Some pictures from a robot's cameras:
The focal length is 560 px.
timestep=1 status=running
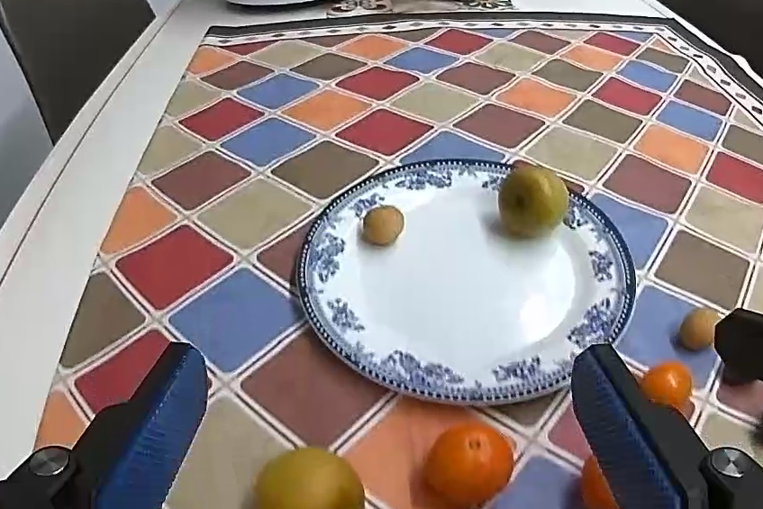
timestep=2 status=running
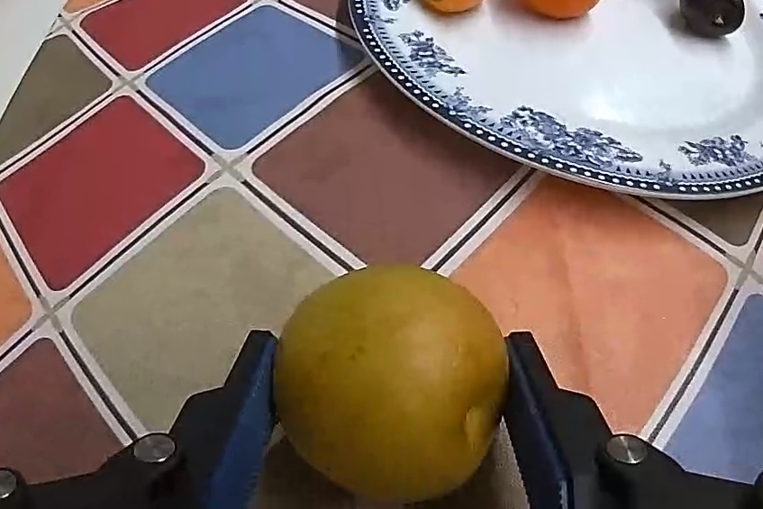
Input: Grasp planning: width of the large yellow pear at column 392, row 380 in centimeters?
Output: 4.4 cm
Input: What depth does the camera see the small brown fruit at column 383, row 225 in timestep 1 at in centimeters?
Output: 37.0 cm
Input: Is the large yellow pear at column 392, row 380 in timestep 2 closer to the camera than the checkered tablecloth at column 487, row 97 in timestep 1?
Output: yes
